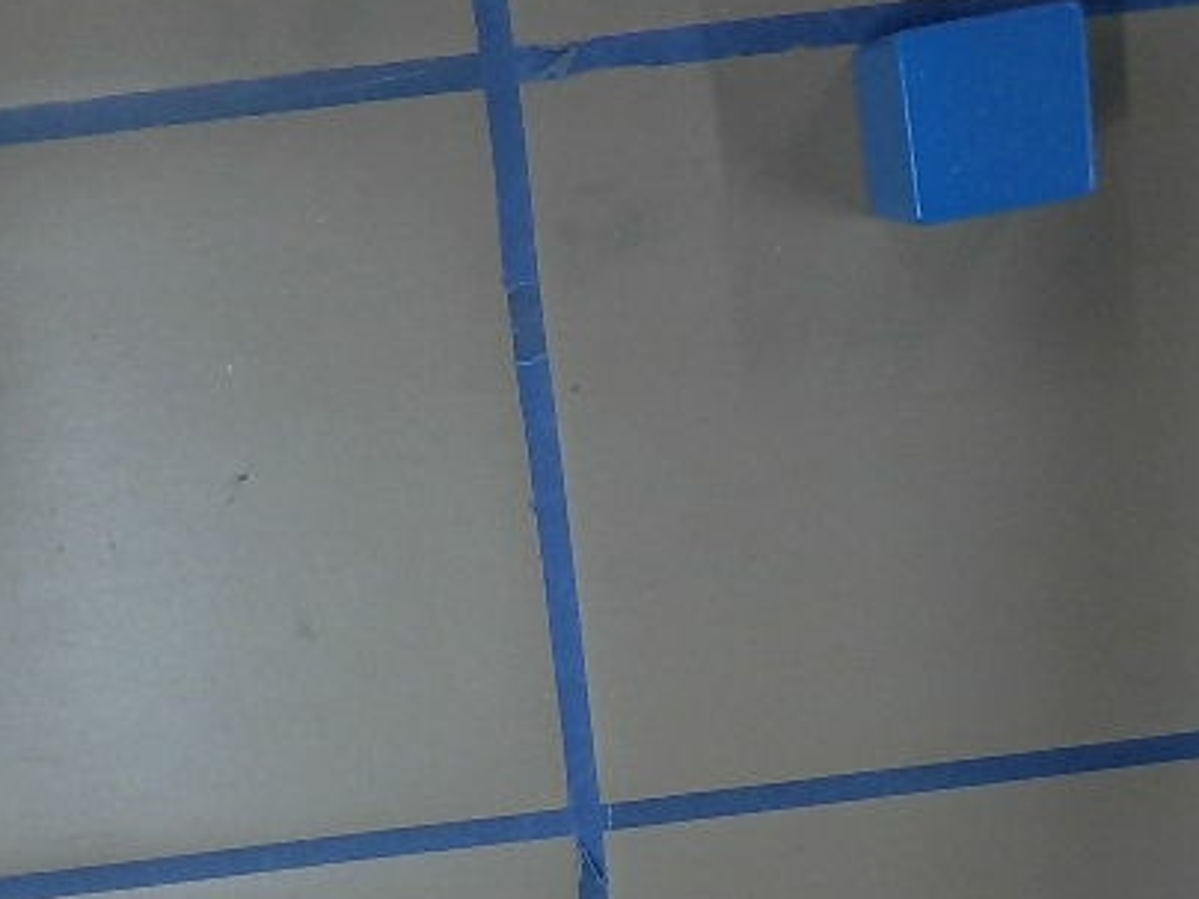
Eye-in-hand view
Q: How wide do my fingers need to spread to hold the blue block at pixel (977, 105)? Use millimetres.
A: About 61 mm.
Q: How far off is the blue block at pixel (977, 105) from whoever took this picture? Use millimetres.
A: The depth is 357 mm.
